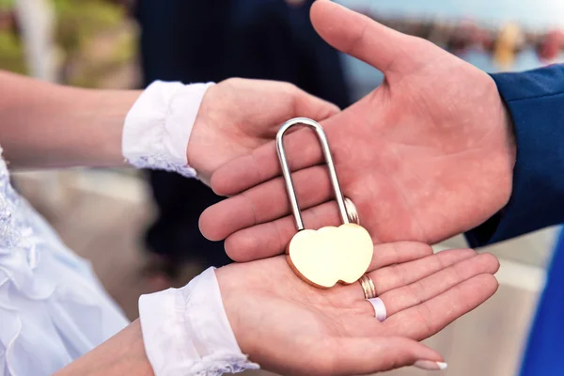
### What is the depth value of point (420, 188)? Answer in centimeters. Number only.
44

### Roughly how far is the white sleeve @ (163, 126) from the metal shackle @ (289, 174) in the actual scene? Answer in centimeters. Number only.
8

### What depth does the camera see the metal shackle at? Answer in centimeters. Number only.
41

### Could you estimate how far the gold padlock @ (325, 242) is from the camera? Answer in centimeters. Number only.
40

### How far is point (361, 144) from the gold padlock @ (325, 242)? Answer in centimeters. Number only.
7

